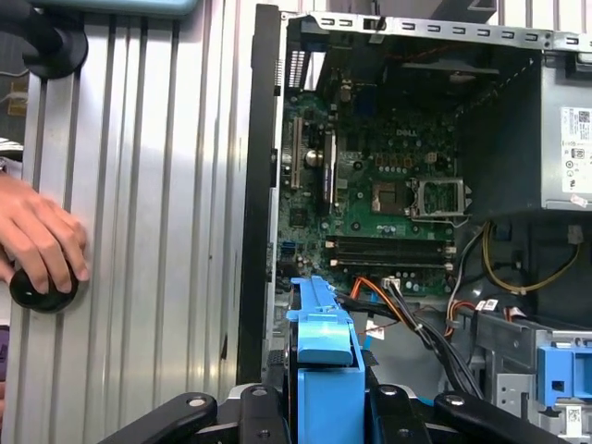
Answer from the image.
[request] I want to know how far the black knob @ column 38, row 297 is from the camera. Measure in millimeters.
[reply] 390 millimeters.
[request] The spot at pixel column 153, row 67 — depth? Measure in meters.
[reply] 0.469 meters.
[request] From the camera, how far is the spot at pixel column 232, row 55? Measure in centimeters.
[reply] 47.6 centimeters.
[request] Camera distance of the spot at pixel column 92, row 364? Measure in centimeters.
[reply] 44.2 centimeters.
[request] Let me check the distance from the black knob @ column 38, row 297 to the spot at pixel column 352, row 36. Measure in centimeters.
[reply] 41.0 centimeters.
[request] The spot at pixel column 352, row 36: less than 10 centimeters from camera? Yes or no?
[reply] No.
